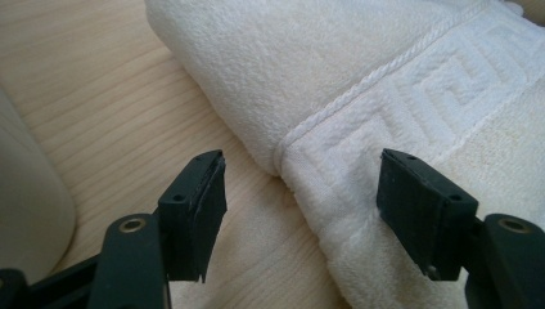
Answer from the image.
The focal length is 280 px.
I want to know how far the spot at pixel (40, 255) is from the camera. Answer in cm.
Maybe 10.5 cm.

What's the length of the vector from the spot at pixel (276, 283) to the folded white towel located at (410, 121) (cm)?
Close to 8.8 cm.

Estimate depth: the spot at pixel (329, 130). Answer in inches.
4.0 in.

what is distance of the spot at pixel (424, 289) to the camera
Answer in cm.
Roughly 8.8 cm from the viewpoint.

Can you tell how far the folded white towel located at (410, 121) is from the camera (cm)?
Somewhere near 11.7 cm.

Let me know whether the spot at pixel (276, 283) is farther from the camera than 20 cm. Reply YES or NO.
NO.

